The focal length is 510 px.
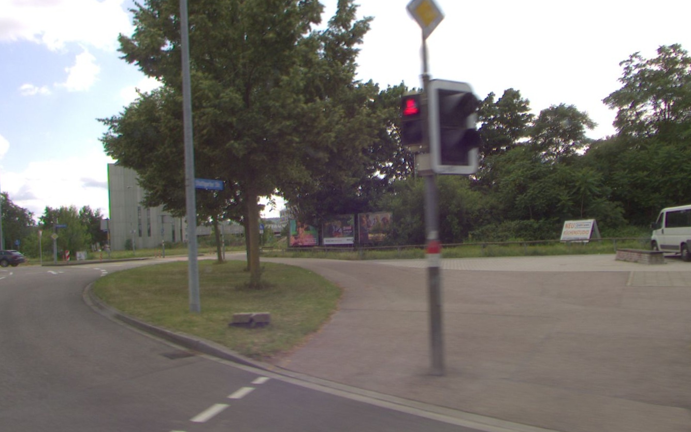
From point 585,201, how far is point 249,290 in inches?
1255

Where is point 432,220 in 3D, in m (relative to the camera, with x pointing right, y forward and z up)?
(7.23, 41.63, -0.36)

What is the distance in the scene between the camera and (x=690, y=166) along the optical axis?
1434 inches

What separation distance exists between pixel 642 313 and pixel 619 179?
36782 mm

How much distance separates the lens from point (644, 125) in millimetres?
42758

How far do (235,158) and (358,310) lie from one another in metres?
7.20

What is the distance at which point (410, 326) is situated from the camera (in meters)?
8.54

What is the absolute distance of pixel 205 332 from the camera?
8459 millimetres

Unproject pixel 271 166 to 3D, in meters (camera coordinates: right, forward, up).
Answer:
(-2.26, 15.92, 1.49)

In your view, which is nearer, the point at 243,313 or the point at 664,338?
the point at 664,338

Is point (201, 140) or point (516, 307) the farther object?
point (201, 140)

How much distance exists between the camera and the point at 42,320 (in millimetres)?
10796

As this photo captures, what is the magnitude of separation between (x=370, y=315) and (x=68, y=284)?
14.9 m

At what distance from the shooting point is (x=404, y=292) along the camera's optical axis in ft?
44.4

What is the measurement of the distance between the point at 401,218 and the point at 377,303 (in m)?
31.4

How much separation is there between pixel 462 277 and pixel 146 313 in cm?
1018

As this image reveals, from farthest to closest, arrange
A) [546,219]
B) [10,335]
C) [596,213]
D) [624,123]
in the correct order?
[624,123] > [546,219] > [596,213] > [10,335]

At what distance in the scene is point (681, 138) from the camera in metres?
45.1

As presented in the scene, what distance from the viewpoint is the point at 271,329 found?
859cm

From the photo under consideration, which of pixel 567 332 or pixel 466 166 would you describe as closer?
pixel 466 166

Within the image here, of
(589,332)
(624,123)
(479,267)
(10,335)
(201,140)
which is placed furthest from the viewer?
(624,123)

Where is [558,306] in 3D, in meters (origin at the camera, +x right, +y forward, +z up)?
(4.26, 9.93, -1.73)

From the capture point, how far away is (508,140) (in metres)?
49.0
